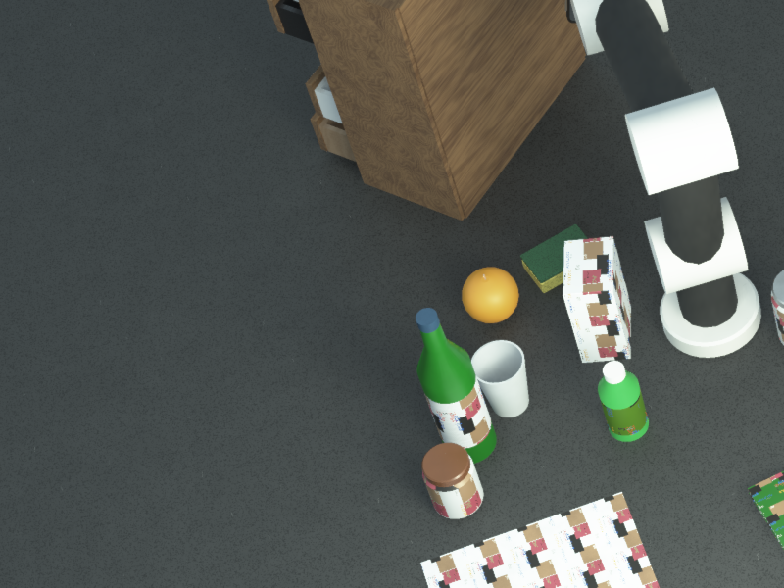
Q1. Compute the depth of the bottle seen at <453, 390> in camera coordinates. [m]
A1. 3.83 m

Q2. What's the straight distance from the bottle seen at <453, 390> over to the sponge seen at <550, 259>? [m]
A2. 0.38 m

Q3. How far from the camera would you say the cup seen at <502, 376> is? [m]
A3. 4.02 m

